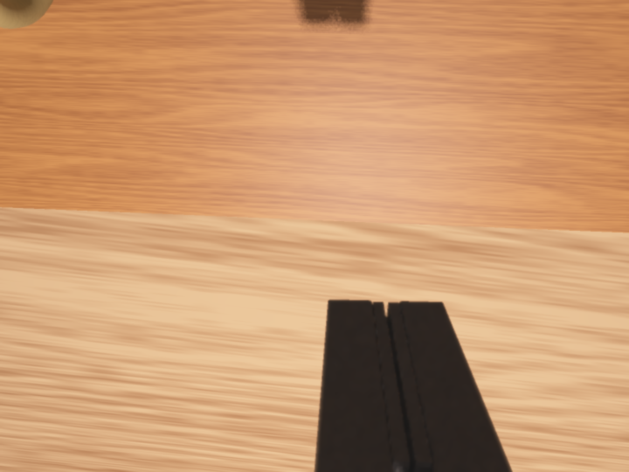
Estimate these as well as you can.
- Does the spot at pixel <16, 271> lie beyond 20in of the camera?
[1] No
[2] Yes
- 1
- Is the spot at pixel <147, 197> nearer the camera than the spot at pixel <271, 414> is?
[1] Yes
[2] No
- 1
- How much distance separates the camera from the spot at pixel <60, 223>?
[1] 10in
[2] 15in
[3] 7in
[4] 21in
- 1
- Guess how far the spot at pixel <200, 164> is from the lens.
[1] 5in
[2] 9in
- 2
